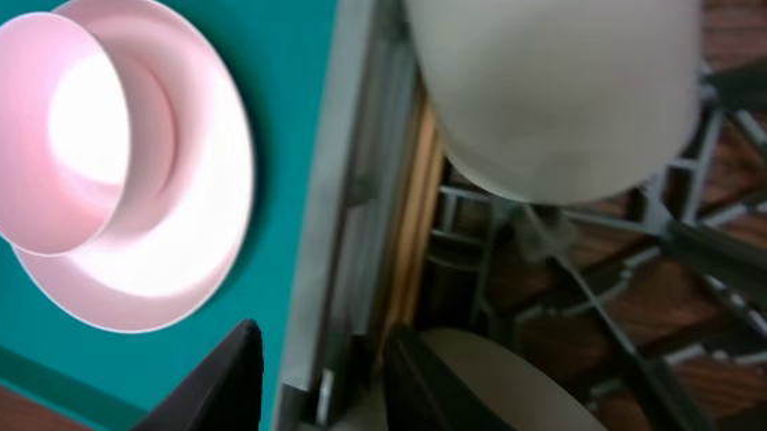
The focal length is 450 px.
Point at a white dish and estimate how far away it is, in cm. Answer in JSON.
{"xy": [546, 58], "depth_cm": 9.9}
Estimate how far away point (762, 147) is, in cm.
15.1
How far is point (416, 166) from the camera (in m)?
0.175
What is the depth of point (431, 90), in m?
0.127
